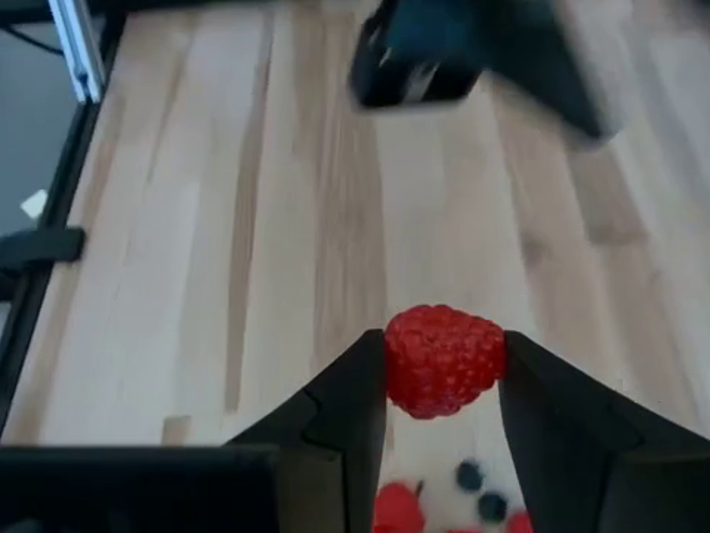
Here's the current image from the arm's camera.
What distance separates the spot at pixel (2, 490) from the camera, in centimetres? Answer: approx. 3.8 centimetres
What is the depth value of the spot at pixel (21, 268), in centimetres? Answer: approx. 34.9 centimetres
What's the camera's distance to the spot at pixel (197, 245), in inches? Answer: approx. 13.3 inches
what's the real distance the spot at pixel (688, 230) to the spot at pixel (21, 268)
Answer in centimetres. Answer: approx. 44.6 centimetres
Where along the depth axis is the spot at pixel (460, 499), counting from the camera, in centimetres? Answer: approx. 24.1 centimetres
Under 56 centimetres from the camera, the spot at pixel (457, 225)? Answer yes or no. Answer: yes
